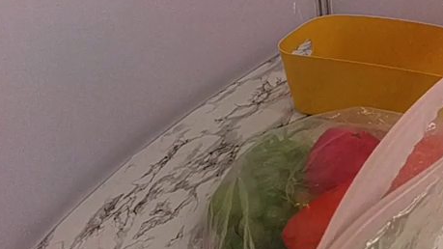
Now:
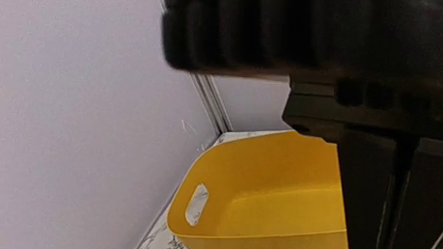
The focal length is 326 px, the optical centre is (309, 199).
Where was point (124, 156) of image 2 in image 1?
[238, 7]
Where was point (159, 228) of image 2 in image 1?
[249, 78]
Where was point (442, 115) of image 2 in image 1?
moved
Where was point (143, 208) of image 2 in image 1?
[238, 59]
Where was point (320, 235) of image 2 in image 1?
[423, 75]
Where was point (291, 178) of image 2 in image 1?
[389, 64]
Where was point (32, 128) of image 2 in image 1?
out of view
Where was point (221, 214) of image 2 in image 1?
hidden
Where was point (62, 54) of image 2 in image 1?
out of view
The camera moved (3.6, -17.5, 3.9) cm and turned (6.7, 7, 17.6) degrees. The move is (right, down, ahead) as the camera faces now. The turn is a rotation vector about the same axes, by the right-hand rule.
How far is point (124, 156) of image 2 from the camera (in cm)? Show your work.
In image 1: (238, 7)
Lens distortion: too large to triangulate
Depth by eye ≈ 56.0 cm
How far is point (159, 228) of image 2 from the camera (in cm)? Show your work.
In image 1: (249, 78)
Lens distortion: too large to triangulate
Depth by eye ≈ 60.0 cm
